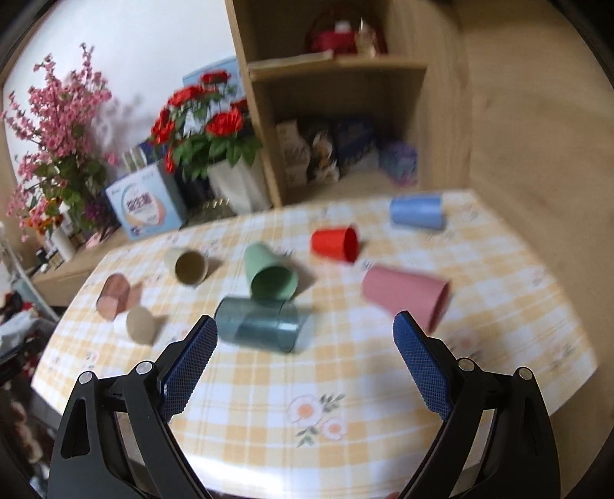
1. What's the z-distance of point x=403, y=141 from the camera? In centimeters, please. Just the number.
66.5
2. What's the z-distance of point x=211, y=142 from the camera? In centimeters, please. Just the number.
45.9
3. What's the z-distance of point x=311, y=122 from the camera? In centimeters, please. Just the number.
64.9
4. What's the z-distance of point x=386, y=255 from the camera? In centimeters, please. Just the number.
39.8
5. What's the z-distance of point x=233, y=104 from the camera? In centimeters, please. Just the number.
50.7
